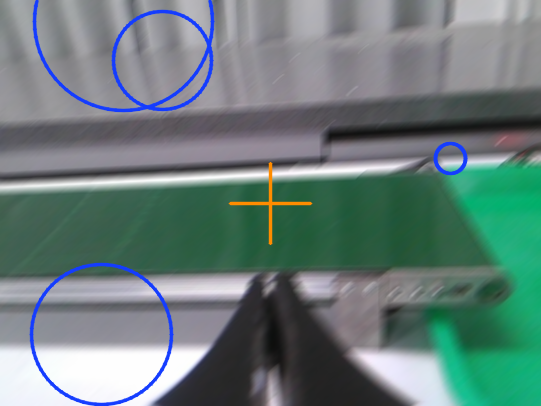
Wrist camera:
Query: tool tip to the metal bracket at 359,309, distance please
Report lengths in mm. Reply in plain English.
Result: The metal bracket at 359,309 is 200 mm away.
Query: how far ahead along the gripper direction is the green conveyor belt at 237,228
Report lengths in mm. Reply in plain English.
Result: 222 mm more.
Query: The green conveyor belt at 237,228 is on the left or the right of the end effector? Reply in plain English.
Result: Looks like left.
